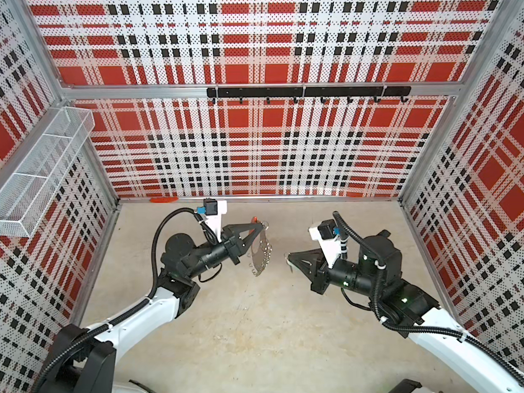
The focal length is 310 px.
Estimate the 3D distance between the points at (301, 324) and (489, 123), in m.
0.769
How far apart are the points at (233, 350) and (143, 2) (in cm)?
93.7
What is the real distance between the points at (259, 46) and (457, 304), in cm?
98.8
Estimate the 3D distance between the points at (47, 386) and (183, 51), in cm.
83.6
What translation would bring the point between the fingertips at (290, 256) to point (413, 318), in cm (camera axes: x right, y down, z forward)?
17.6, 8.5, -19.4
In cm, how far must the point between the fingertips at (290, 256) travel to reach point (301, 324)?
30.9
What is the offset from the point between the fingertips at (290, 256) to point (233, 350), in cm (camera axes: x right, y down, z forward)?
-13.5, 27.7, 16.0
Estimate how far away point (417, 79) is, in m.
0.914
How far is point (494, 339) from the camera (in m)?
0.832
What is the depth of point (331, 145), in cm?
111.9
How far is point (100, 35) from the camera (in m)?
0.821
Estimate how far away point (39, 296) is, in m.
0.839
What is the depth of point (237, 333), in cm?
89.0
